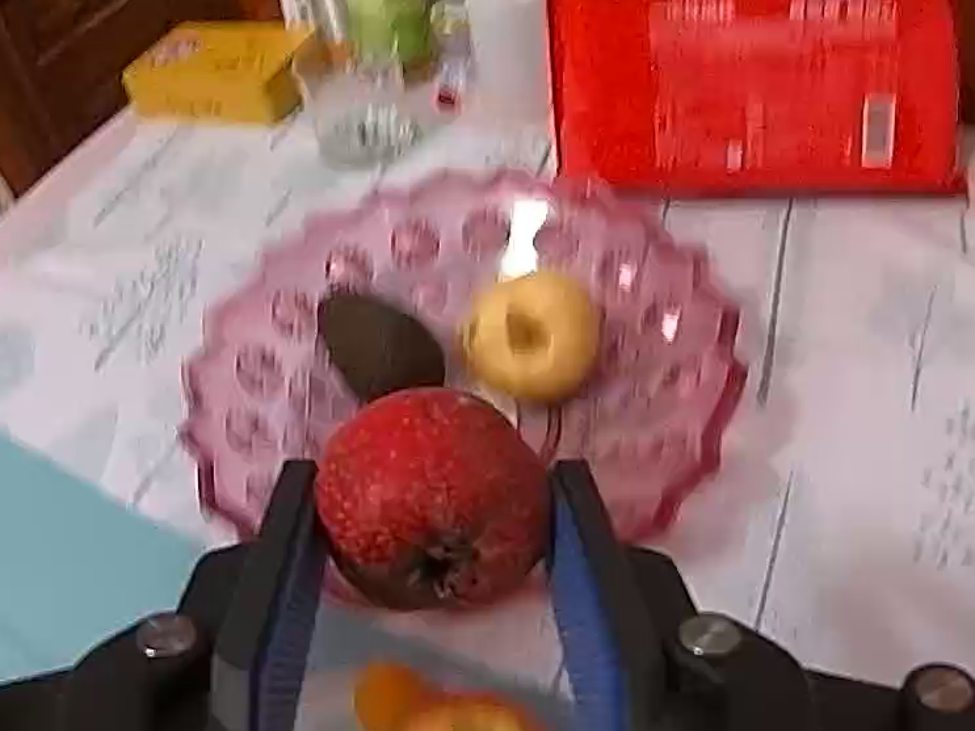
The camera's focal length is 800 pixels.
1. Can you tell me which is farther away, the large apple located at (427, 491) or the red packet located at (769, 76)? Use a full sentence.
For the large apple located at (427, 491) versus the red packet located at (769, 76), the deeper object is the red packet.
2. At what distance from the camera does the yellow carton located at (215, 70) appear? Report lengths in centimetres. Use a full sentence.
The distance between the lens and the yellow carton located at (215, 70) is 69.6 cm.
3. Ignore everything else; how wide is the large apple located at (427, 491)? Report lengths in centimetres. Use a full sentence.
A gripper closing on the large apple located at (427, 491) needs an opening of about 3.2 cm.
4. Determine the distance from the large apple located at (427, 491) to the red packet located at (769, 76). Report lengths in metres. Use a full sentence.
As the crow flies, the large apple located at (427, 491) to the red packet located at (769, 76) is 0.442 m.
